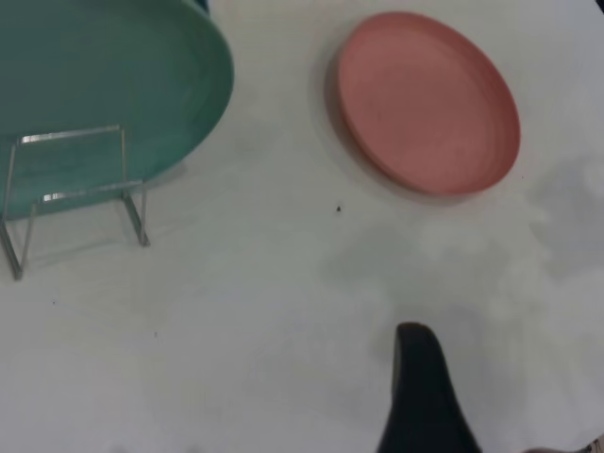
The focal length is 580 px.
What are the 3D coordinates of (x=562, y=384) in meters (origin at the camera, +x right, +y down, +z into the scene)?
(0.225, 0.134, 0.516)

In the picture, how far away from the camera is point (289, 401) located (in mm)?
414

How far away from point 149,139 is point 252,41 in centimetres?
18.0

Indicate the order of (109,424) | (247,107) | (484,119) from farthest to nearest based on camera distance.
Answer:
(484,119) > (247,107) > (109,424)

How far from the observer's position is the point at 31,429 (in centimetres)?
34.8

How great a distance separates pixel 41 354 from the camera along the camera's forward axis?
1.196 ft

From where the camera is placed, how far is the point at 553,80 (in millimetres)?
680

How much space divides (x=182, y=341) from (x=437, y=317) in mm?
215

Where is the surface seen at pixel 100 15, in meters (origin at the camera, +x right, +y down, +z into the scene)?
(-0.101, -0.107, 0.285)

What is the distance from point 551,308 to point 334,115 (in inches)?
10.65

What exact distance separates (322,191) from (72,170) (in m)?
0.199

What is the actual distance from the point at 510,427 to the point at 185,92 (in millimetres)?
364

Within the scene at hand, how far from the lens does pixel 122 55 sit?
316mm

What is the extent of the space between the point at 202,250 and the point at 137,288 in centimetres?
5.5

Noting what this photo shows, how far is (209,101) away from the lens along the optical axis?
1.230 feet

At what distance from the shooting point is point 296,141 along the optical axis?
503 mm

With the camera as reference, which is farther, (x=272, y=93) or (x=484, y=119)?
(x=484, y=119)

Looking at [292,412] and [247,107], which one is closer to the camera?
[292,412]

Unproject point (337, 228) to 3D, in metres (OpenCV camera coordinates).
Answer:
(0.024, -0.004, 0.485)

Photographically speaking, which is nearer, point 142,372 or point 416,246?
point 142,372

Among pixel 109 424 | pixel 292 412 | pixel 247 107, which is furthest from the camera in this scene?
pixel 247 107

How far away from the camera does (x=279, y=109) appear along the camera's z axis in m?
0.509

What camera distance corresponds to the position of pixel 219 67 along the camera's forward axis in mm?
347
